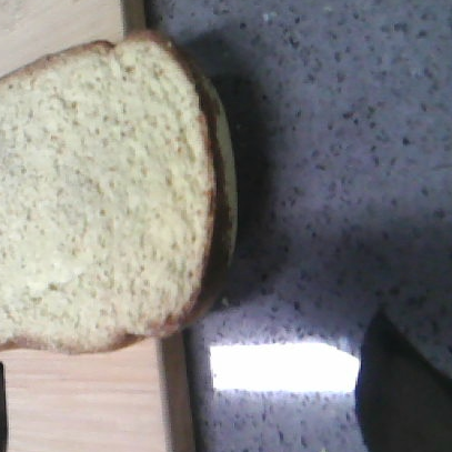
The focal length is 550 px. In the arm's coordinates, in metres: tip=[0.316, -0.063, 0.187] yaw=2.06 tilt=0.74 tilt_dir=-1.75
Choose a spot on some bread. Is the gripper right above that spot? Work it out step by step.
Bread: at (86, 173)
Going straight down, the gripper lands at: (323, 338)
Error right in the picture ≈ -0.072 m
Error up in the picture ≈ 0.061 m
Picture right, in the arm's axes = (cos(yaw), sin(yaw)) = (cos(2.06), sin(2.06)) = (-0.470, 0.883)
Picture up, in the arm's axes = (-sin(yaw), cos(yaw)) = (-0.883, -0.470)
Move = error right * picture right + error up * picture up = -0.072 * (-0.470, 0.883) + 0.061 * (-0.883, -0.470) = (-0.020, -0.092) m
Target = tip + move = (0.316, -0.063) + (-0.020, -0.092) = (0.296, -0.155) m
Distance to move = sqrt((-0.020)^2 + (-0.092)^2) = 0.094 m
Lined up (within 0.02 m)? 0.094 >= 0.02, so no
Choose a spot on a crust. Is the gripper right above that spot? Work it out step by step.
Crust: at (219, 167)
Going straight down, the gripper lands at: (323, 338)
Error right in the picture ≈ -0.019 m
Error up in the picture ≈ 0.056 m
Picture right, in the arm's axes = (cos(yaw), sin(yaw)) = (cos(2.06), sin(2.06)) = (-0.470, 0.883)
Picture up, in the arm's axes = (-sin(yaw), cos(yaw)) = (-0.883, -0.470)
Move = error right * picture right + error up * picture up = -0.019 * (-0.470, 0.883) + 0.056 * (-0.883, -0.470) = (-0.041, -0.043) m
Target = tip + move = (0.316, -0.063) + (-0.041, -0.043) = (0.275, -0.106) m
Distance to move = sqrt((-0.041)^2 + (-0.043)^2) = 0.059 m
Lined up (within 0.02 m)? 0.059 >= 0.02, so no
